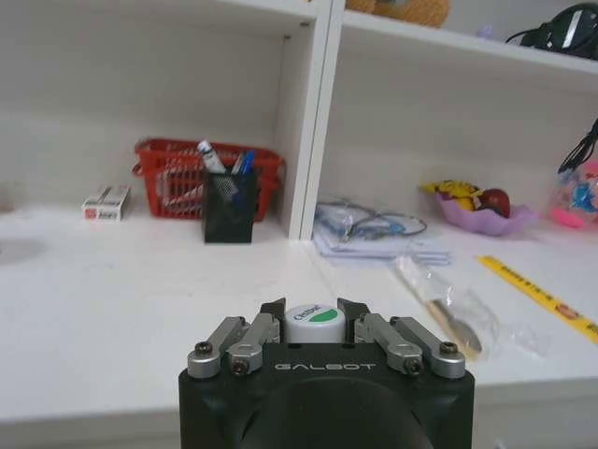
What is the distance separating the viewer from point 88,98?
0.673 metres

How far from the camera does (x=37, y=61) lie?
2.091 feet

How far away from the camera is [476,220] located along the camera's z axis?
0.752 m

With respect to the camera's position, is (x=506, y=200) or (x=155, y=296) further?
(x=506, y=200)

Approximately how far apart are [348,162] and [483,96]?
0.354 meters

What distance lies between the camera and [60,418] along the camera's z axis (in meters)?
0.237

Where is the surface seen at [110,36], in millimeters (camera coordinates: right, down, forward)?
(-331, -343, 647)

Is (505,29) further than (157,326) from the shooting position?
Yes

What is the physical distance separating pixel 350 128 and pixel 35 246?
623mm

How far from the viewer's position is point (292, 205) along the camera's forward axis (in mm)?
584

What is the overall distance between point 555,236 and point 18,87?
3.753ft

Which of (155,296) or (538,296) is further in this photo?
(538,296)

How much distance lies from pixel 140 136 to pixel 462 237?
2.218 ft

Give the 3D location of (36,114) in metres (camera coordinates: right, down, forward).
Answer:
(-0.475, -0.208, 0.664)

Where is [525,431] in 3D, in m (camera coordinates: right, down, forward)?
(0.227, 0.202, 0.357)

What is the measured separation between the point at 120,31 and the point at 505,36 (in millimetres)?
809

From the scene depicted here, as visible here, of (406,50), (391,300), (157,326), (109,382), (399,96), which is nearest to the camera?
(109,382)

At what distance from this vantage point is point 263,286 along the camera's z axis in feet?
1.440

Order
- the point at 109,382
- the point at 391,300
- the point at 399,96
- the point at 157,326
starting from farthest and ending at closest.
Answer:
the point at 399,96 > the point at 391,300 > the point at 157,326 > the point at 109,382

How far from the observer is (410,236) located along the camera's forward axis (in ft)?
2.153

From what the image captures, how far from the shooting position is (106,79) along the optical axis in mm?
669

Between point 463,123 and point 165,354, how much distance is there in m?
0.832

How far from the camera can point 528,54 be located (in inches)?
22.98
